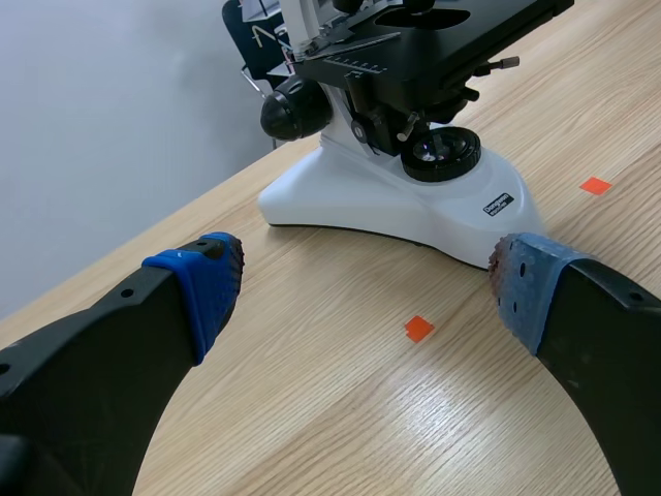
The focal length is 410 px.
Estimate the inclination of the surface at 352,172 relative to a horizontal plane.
24°
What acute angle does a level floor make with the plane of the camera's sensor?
49°
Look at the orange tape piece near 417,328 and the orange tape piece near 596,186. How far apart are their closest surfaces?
19.7 centimeters
